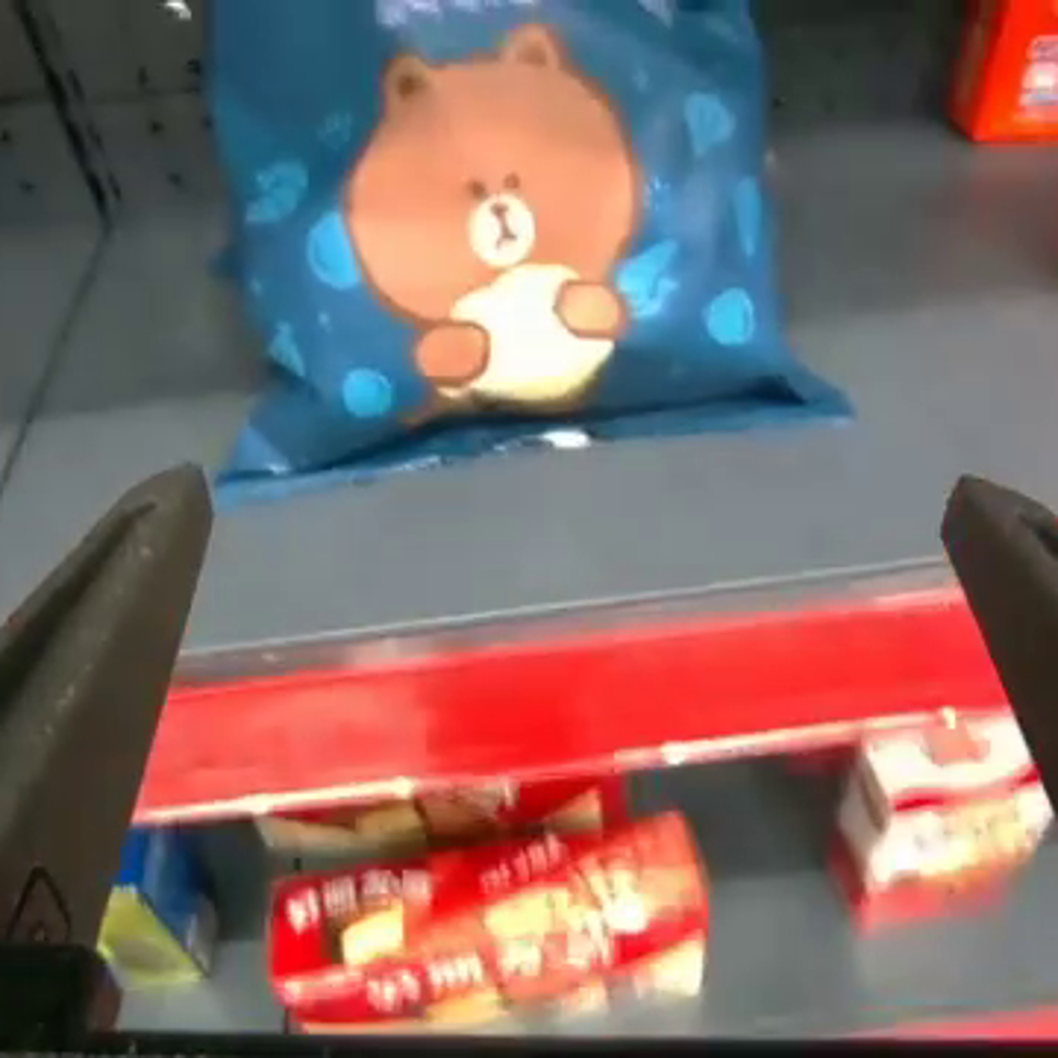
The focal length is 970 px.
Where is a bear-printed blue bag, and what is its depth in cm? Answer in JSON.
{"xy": [492, 151], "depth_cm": 26.8}
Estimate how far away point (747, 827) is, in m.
0.633
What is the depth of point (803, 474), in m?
0.307
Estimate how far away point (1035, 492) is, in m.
0.293
